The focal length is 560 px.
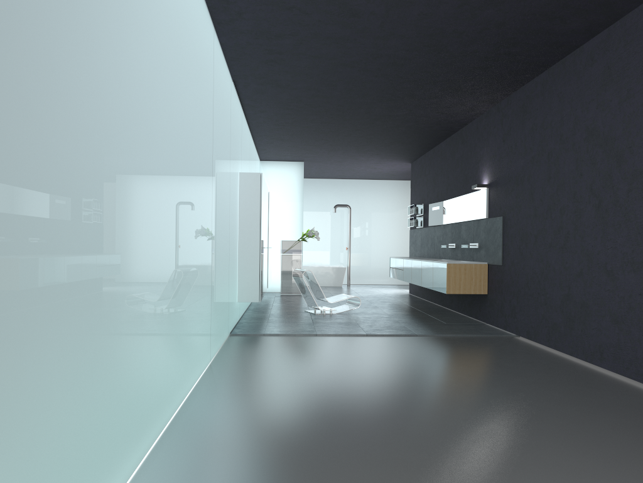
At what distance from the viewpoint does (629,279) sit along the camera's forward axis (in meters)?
5.73

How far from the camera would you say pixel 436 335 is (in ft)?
28.0

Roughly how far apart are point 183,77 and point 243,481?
313 centimetres

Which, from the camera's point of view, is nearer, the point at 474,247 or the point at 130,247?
the point at 130,247

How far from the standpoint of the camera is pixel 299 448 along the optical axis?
3.68 metres

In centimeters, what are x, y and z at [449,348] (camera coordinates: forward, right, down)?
(749, 172, 127)

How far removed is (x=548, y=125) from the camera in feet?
24.9

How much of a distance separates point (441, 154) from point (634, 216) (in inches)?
296

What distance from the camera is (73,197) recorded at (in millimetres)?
2274

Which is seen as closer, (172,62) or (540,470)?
(540,470)

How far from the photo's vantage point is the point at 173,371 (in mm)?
4301

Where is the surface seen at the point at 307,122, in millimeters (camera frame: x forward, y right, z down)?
(11038, -280, -2600)

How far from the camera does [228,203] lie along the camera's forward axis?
26.3 ft

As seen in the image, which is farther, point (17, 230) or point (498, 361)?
point (498, 361)

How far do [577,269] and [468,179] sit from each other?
4.49 meters

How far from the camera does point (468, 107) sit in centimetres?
971

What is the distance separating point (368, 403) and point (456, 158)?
809cm

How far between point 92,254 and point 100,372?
57cm

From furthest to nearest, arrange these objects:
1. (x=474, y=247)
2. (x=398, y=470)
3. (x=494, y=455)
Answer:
(x=474, y=247) > (x=494, y=455) > (x=398, y=470)

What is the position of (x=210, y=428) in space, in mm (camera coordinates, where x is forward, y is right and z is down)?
(4053, -807, 1272)

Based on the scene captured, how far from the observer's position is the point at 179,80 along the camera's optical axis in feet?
14.4

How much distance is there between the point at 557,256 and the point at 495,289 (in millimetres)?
2264

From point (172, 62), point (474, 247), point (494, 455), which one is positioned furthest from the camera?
point (474, 247)
